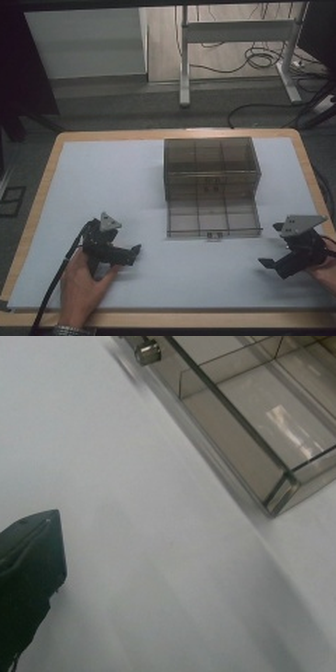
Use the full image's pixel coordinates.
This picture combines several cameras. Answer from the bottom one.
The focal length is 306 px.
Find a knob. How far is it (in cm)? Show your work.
Pixel: (148, 352)
Edges: (135, 350), (160, 350)
Span in the image = 160 - 135 = 25 px
Real span: about 1.3 cm
Distance from the camera = focal length * real span / span in the image = 306 * 1.3 / 25 = 15.9 cm
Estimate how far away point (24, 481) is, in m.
0.13
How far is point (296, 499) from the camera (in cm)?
14.1
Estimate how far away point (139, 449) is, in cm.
14.6
